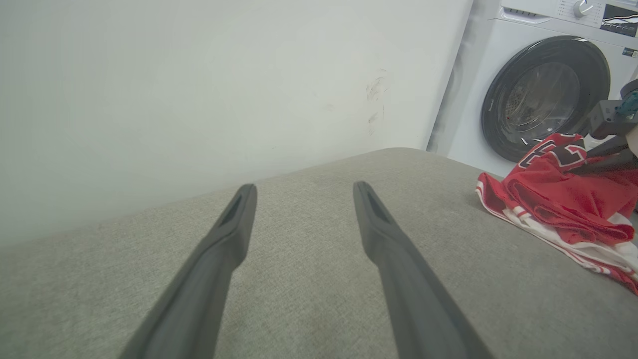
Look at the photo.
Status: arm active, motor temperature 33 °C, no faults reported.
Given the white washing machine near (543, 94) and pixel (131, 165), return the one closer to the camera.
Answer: pixel (131, 165)
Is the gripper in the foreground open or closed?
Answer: The gripper is open.
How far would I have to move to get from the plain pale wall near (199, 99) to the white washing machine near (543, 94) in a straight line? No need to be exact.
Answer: around 1.24 m
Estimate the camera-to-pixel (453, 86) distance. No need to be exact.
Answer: around 1.01 m
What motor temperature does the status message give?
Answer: The motor temperature is 33 °C.
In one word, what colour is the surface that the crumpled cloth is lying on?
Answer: Grey
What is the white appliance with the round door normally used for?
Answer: It is normally used for washing clothes.
